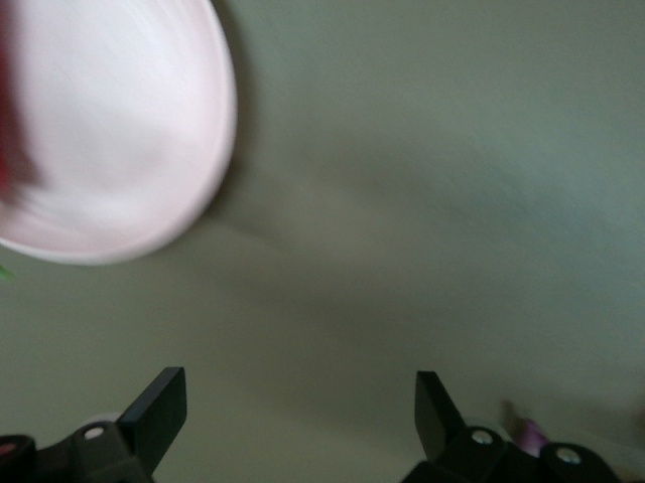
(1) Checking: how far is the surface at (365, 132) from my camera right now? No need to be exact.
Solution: 23 centimetres
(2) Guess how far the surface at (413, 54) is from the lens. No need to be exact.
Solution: 22 centimetres
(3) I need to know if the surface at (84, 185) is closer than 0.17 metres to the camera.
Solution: no
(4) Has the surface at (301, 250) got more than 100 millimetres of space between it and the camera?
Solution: yes
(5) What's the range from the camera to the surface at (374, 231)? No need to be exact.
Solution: 26 centimetres
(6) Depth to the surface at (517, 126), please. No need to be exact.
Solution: 23 centimetres
